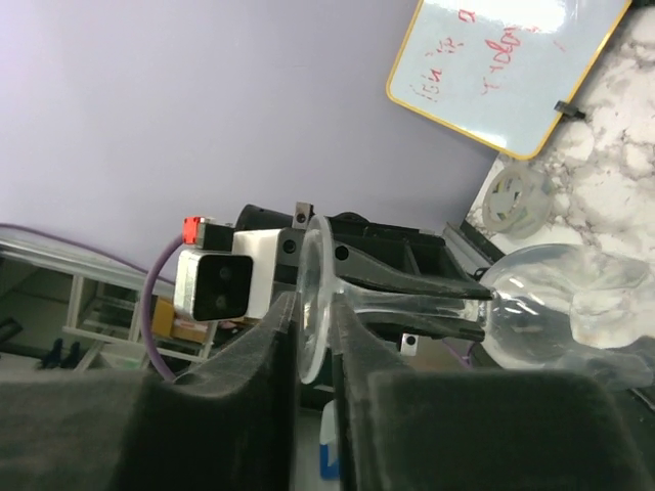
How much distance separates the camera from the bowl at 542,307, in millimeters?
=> 176 millimeters.
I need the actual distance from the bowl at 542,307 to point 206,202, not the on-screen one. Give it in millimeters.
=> 704 millimeters.
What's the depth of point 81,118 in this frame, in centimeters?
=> 70.0 centimeters.
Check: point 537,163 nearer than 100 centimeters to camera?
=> Yes.
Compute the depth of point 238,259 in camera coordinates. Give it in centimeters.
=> 25.2 centimeters.
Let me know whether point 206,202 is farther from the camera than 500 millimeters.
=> Yes.
